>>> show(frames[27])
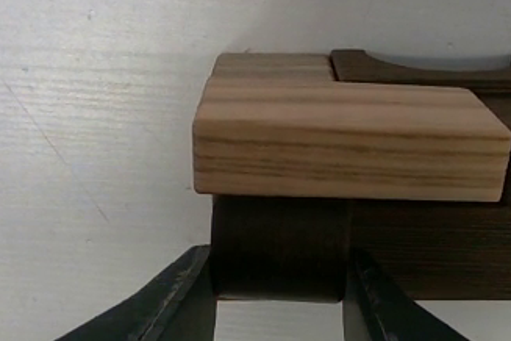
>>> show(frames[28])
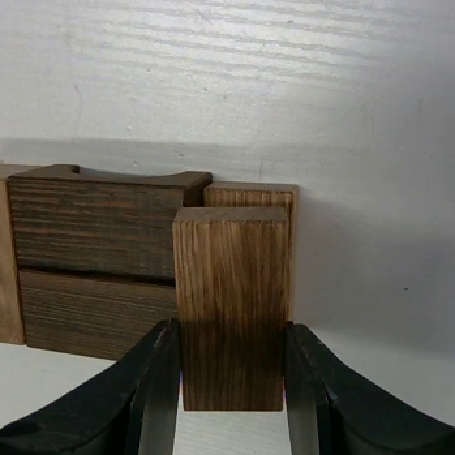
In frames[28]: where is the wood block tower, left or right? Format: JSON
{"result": "left"}
